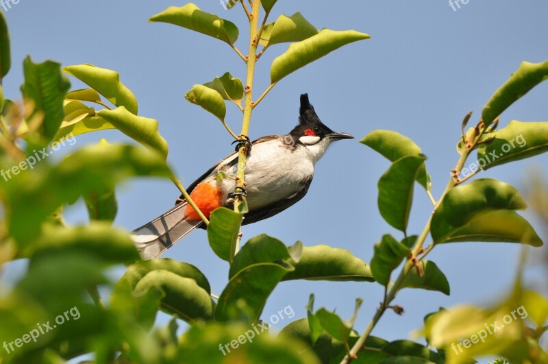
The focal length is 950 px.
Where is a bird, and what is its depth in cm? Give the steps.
Location: (262, 182)
Opposite edges: (137, 247), (342, 132)
Size in pixels = √((342 - 137)² + (247 - 132)²) = 235 px
Actual size ≈ 17.0 cm
Depth = focal length × actual size / size in pixels = 950 × 17.0 / 235 = 68.7 cm
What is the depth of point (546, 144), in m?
0.383
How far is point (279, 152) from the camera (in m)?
0.698
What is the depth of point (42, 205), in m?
0.298
